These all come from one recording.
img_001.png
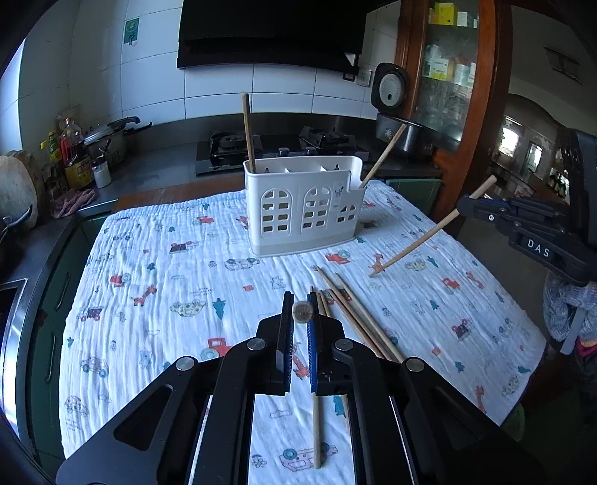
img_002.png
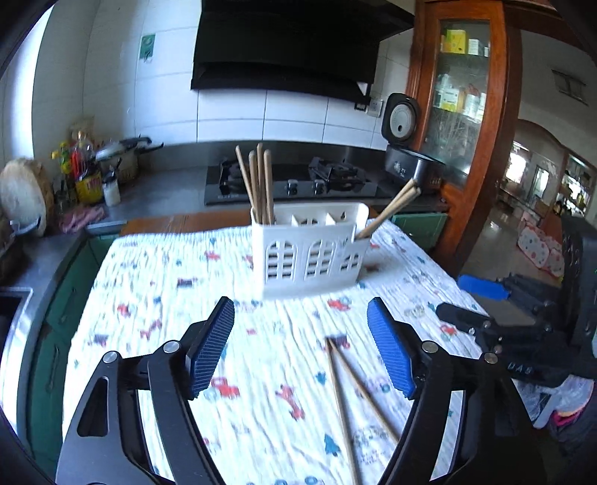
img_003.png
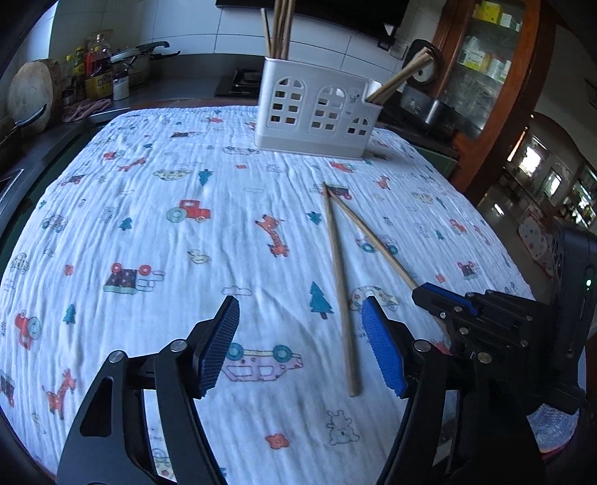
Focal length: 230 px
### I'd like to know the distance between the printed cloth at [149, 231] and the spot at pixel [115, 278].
5.7 centimetres

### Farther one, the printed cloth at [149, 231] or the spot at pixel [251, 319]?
the printed cloth at [149, 231]

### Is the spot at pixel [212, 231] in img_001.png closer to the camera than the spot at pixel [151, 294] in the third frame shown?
no

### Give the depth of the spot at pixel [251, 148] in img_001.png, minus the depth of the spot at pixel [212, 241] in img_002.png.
-23.7 centimetres

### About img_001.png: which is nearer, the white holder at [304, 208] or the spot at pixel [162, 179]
the white holder at [304, 208]

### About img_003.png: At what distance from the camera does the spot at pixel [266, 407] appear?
11.4 centimetres

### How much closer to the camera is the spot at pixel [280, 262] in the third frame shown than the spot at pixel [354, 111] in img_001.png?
98.1 centimetres

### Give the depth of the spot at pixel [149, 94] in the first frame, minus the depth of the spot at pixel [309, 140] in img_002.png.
-42.0 centimetres

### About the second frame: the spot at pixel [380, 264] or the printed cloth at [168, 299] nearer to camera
the printed cloth at [168, 299]

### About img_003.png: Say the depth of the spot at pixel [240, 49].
78.4 centimetres

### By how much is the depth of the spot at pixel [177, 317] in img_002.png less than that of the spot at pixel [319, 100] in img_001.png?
76.1 centimetres

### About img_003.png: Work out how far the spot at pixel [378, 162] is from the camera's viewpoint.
39.7 centimetres

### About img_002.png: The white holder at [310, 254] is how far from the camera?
34.1 centimetres

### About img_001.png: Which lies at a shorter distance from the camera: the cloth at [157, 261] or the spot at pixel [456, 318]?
the spot at pixel [456, 318]

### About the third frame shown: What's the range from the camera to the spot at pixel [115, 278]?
14.1 centimetres

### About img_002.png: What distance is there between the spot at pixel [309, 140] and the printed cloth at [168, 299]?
106.0 centimetres

